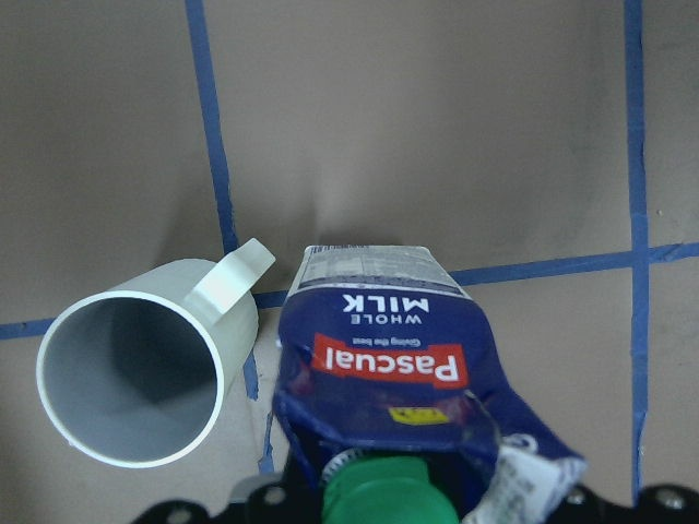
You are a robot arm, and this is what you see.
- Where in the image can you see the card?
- I can't see the card here.
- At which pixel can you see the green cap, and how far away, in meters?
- (383, 486), 0.114 meters
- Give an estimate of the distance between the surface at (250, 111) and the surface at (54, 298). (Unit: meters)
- About 0.169 meters
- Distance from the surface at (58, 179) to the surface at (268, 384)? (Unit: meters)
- About 0.177 meters
